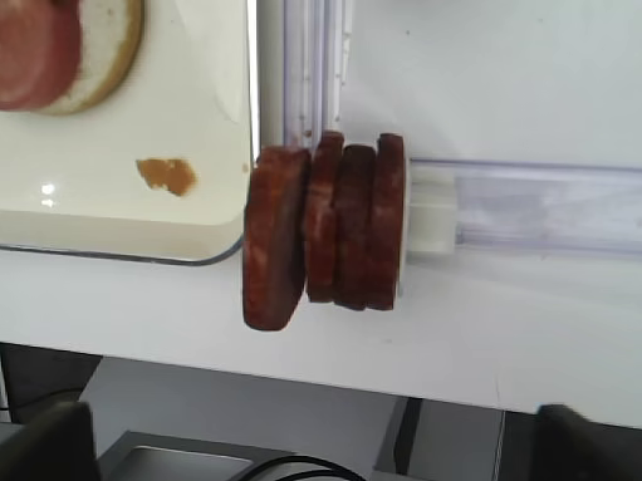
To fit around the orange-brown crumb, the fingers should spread 13mm.
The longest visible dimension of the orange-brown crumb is 24mm.
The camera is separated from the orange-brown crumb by 260mm.
